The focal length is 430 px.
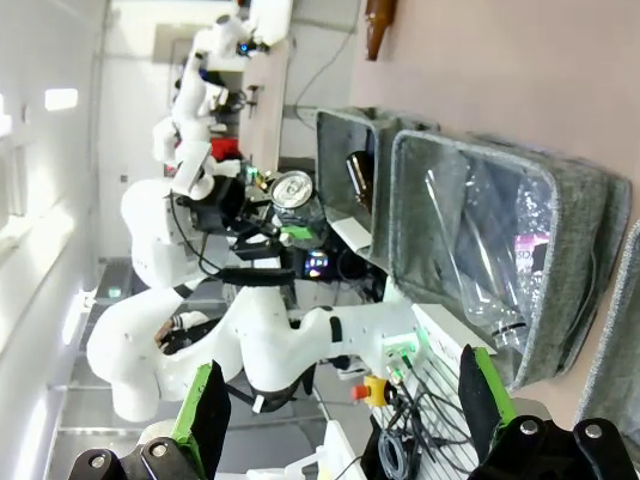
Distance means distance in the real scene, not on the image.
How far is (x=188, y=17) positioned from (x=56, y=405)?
4565mm

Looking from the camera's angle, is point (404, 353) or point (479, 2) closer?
point (479, 2)

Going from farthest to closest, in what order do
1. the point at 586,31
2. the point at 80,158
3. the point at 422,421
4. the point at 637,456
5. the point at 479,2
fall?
the point at 80,158 > the point at 422,421 > the point at 479,2 > the point at 586,31 > the point at 637,456

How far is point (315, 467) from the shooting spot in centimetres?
121.3

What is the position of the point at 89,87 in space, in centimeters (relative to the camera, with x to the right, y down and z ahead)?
(-275.4, -184.7, 448.5)

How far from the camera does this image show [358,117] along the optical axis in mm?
684

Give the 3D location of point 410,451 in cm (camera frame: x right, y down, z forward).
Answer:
(21.1, 49.0, 91.2)

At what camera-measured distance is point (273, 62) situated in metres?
1.84

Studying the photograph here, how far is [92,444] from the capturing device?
8.965 ft

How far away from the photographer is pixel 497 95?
1.677 feet

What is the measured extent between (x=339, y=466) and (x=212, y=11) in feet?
17.45

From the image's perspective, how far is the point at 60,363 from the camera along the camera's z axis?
11.097 ft

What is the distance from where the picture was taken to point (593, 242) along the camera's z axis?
0.33 meters

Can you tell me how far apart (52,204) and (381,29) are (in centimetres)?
376.0

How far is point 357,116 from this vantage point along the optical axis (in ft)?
2.32

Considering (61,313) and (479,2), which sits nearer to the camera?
(479,2)

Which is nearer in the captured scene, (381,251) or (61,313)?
(381,251)

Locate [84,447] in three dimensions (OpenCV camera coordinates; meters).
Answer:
(-1.807, 1.545, 2.698)

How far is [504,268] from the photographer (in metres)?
0.50

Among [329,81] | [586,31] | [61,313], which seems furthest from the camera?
[61,313]

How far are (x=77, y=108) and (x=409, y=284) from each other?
475.7 cm

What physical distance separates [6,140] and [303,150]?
2235 mm

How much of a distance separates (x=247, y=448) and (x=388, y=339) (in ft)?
8.92
